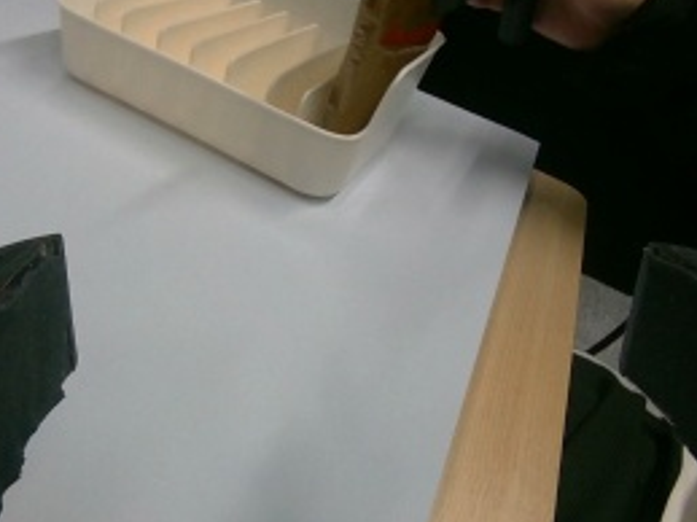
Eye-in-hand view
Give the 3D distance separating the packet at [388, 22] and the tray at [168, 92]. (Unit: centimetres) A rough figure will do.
14 centimeters.
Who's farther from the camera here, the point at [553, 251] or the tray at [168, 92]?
The point at [553, 251].
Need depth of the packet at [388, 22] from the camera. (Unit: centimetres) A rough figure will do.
33 centimeters.
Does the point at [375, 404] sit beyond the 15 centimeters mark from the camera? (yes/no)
Yes.
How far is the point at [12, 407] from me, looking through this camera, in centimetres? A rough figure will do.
7 centimeters.
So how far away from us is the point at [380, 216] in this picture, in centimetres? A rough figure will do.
38 centimeters.
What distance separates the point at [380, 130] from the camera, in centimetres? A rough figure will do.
38 centimeters.
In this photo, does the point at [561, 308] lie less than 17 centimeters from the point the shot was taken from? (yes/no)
No.
